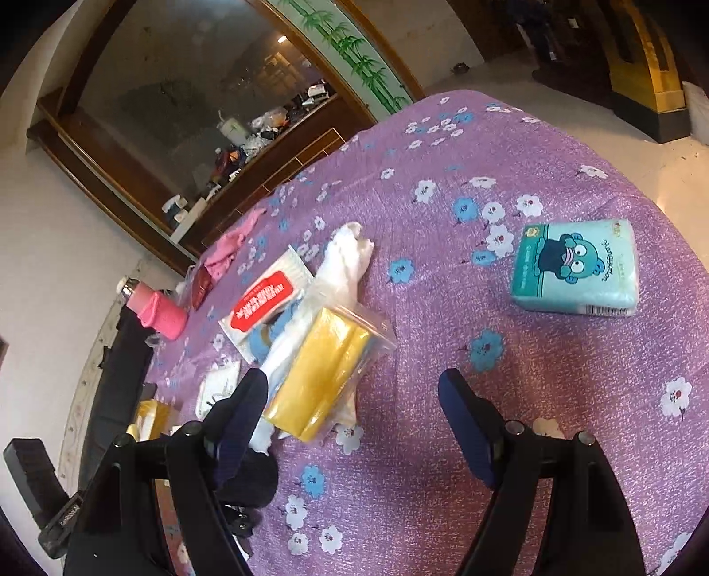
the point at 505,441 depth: 2.5 inches.
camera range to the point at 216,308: 17.0 inches.
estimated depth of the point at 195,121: 40.0 inches.
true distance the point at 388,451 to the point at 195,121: 62.1 inches.
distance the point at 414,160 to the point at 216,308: 15.4 inches.
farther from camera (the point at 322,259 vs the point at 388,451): The point at 322,259.
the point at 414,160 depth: 12.3 inches.
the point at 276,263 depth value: 11.2 inches.
